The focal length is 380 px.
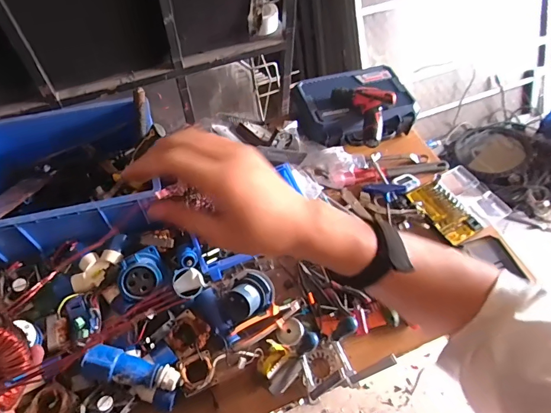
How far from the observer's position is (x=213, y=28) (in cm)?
111.7

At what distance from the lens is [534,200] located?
2198 mm

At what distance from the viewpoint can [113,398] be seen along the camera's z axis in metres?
0.757

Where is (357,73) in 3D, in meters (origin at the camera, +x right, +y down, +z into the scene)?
(0.276, -0.449, 1.284)

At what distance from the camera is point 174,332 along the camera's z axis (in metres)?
0.828

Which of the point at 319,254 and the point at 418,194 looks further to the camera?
the point at 418,194

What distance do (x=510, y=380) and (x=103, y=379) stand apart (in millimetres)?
746

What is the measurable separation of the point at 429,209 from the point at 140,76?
92.9 cm

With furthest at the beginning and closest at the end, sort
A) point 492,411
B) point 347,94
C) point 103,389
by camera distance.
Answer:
point 347,94
point 103,389
point 492,411

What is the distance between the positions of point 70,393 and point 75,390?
10 mm

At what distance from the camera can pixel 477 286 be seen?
1.168 ft

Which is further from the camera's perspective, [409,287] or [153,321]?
[153,321]

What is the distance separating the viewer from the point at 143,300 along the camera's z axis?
0.831 meters

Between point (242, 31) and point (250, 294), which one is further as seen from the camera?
point (242, 31)

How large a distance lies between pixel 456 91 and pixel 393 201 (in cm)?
157.5

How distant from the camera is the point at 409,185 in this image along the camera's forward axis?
1148mm

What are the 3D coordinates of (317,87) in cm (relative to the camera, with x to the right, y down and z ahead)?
(13.2, -37.8, 120.4)

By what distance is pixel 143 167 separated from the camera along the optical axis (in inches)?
10.17

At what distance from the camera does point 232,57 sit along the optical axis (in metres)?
1.193

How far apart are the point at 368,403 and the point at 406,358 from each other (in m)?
0.245

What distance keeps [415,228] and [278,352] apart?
0.521m

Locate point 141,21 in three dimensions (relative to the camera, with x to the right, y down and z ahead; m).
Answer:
(-0.366, -0.505, 1.002)

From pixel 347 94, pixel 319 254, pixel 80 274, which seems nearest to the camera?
pixel 319 254
